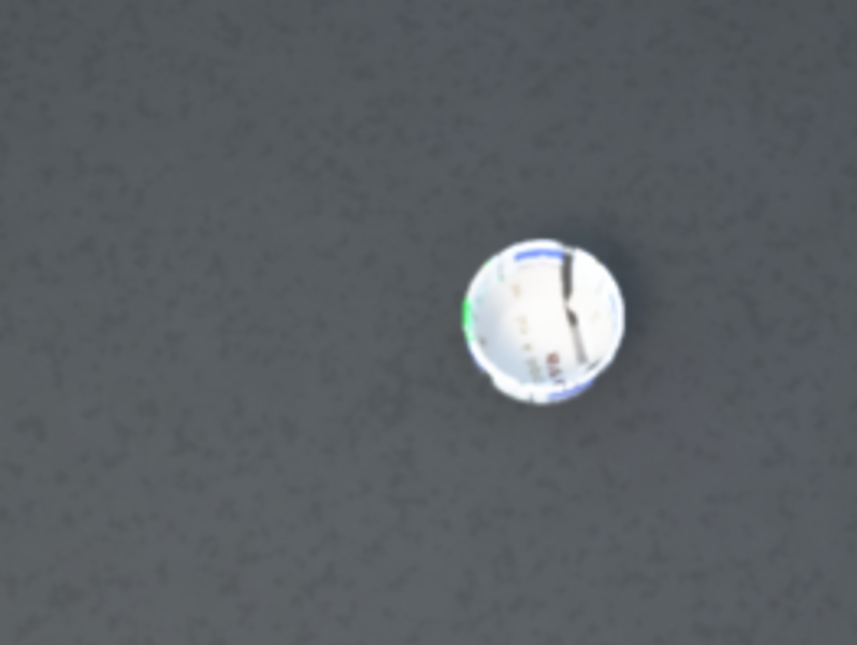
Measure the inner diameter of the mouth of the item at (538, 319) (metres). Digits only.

0.050

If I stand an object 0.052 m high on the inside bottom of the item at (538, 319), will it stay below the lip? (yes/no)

no

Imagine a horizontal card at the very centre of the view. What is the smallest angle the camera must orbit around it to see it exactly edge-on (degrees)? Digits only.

71

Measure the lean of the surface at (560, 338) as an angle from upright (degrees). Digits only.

90

